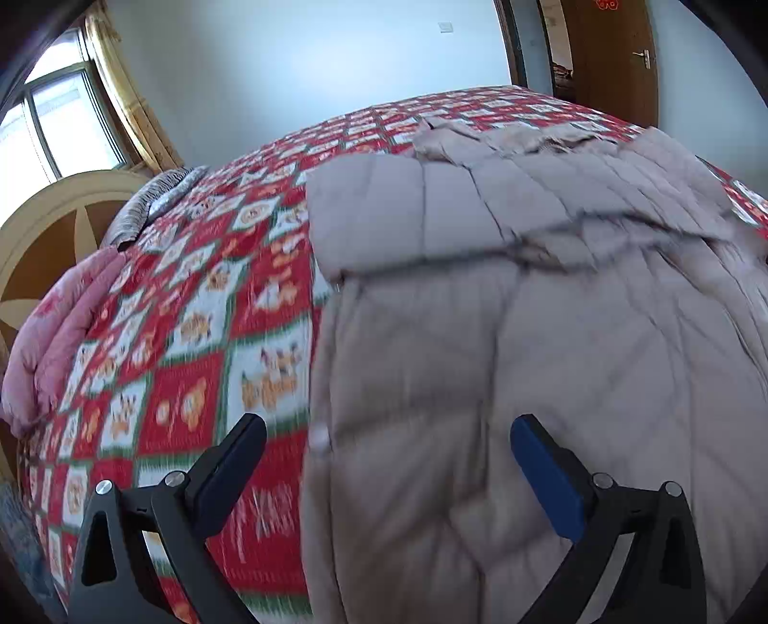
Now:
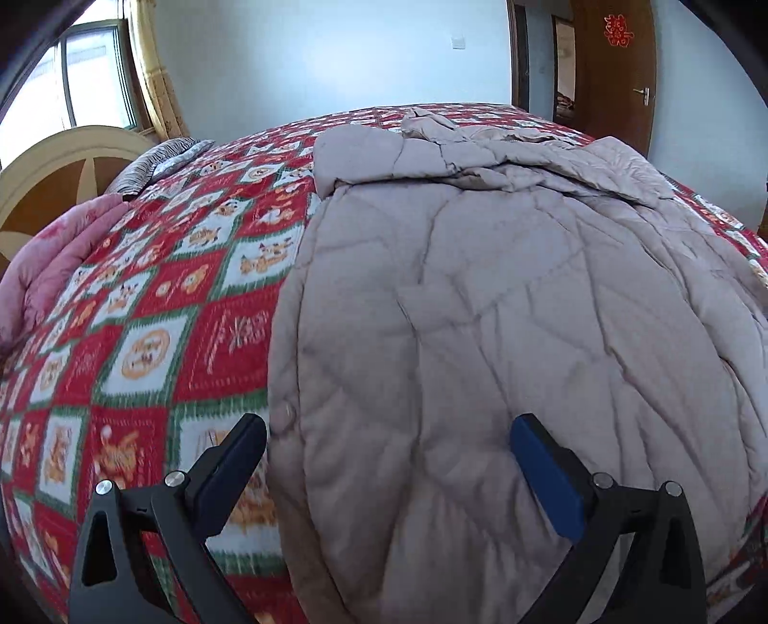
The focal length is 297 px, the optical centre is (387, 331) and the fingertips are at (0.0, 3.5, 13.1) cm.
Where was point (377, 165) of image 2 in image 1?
[399, 241]
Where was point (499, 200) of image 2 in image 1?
[582, 294]
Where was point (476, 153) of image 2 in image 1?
[535, 200]
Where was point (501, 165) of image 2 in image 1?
[575, 223]
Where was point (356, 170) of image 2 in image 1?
[371, 252]
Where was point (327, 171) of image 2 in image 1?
[330, 255]
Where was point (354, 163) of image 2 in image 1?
[366, 239]
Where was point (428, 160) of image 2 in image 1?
[470, 219]
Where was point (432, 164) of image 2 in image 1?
[479, 231]
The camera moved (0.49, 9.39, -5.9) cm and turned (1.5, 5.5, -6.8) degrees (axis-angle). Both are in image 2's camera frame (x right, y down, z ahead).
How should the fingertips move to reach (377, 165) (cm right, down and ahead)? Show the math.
Same point in image 1: (399, 241)
Lens distortion: too large to triangulate
Depth ~ 23.3 cm
Right of the camera ~ -0.9 cm
Down from the camera ~ -14.6 cm
From the fingertips = (right, down, depth) - fingertips = (-0.9, -14.6, 23.3) - (0.0, 3.5, 13.1) = (-0.9, -18.1, 10.2) cm
Between the fingers? no
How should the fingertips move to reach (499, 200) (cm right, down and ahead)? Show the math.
Same point in image 1: (582, 294)
Lens distortion: too large to triangulate
Depth ~ 19.4 cm
Right of the camera ~ 8.4 cm
Down from the camera ~ -9.7 cm
From the fingertips = (right, down, depth) - fingertips = (8.4, -9.7, 19.4) - (0.0, 3.5, 13.1) = (8.4, -13.2, 6.3) cm
Between the fingers? no
